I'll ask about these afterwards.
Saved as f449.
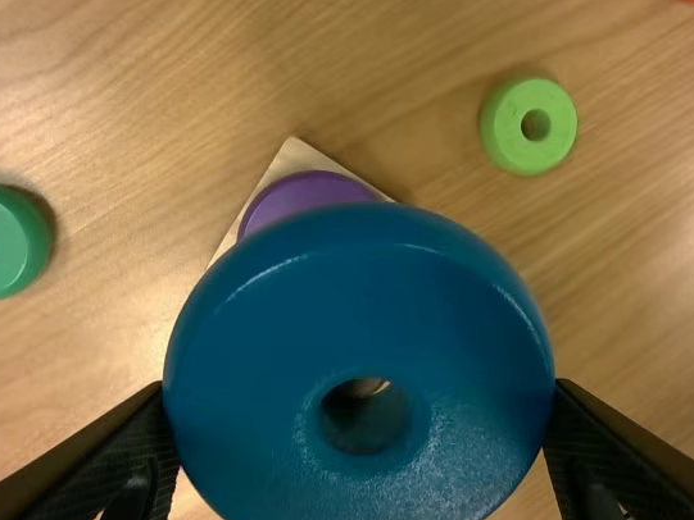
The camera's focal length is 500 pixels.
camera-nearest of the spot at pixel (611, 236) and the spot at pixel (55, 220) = the spot at pixel (55, 220)
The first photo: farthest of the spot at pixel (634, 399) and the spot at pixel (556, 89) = the spot at pixel (634, 399)
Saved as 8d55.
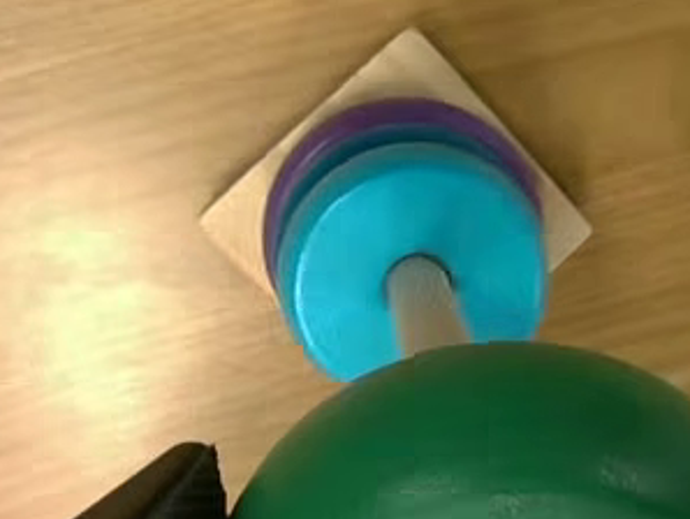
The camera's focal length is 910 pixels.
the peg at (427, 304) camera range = 18.1 centimeters
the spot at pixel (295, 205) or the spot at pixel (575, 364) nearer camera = the spot at pixel (575, 364)
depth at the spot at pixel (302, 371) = 30.1 centimeters
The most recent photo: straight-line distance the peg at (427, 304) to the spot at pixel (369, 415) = 10.0 centimeters
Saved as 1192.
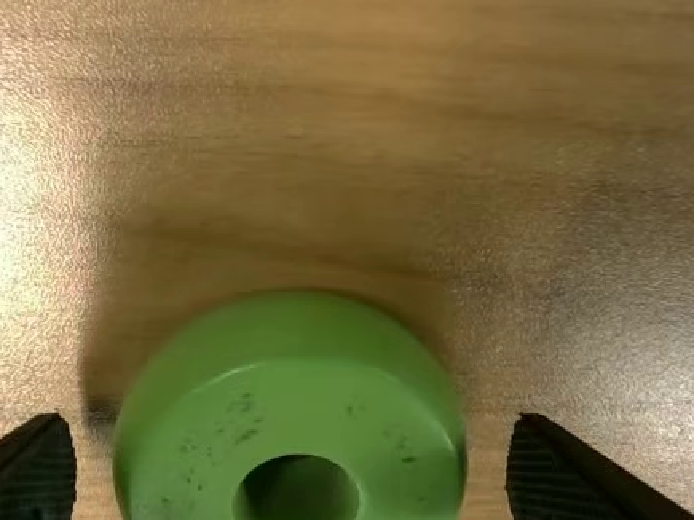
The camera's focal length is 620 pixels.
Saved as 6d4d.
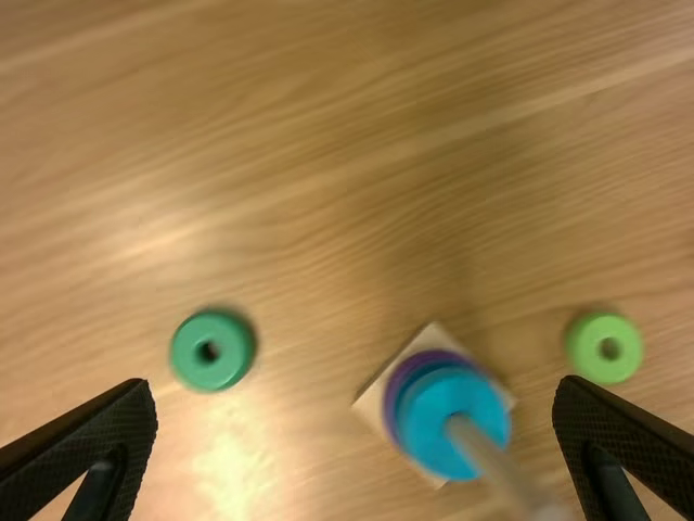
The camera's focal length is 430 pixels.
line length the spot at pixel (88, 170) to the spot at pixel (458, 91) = 29.9 centimeters
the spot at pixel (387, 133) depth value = 33.7 centimeters
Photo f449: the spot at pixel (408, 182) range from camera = 28.2 centimeters
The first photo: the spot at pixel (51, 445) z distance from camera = 28.4 centimeters
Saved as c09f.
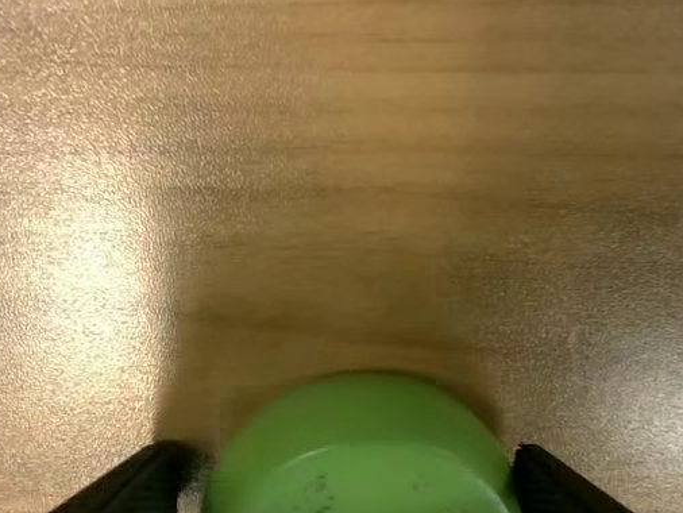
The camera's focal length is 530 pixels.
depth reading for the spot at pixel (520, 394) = 9.4 centimeters
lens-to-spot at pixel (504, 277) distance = 8.7 centimeters
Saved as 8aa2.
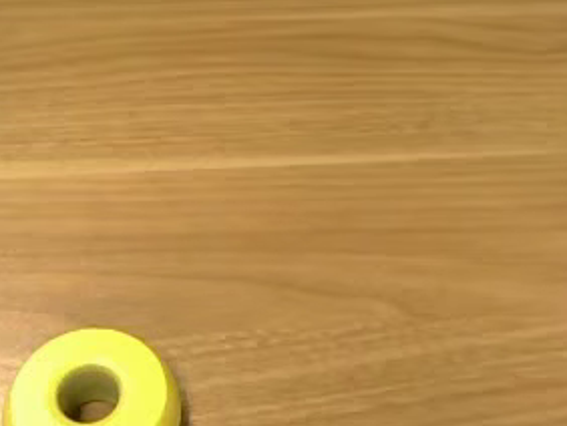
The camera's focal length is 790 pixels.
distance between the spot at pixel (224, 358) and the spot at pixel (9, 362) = 6.7 centimeters
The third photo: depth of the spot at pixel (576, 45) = 9.0 centimeters
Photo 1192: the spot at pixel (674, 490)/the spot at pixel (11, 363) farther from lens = the spot at pixel (674, 490)
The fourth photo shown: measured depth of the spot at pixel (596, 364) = 30.5 centimeters
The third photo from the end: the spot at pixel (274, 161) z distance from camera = 33.2 centimeters
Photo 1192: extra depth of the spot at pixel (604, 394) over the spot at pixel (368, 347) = 2.7 centimeters
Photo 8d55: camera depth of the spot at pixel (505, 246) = 21.4 centimeters
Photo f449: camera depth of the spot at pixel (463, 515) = 8.9 centimeters
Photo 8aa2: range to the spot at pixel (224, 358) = 25.0 centimeters
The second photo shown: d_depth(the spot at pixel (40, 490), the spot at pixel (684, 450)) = 23.2 centimeters
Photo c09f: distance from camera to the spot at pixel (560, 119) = 7.9 centimeters
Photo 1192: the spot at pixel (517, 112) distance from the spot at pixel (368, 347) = 4.1 centimeters
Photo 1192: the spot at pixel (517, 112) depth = 9.2 centimeters
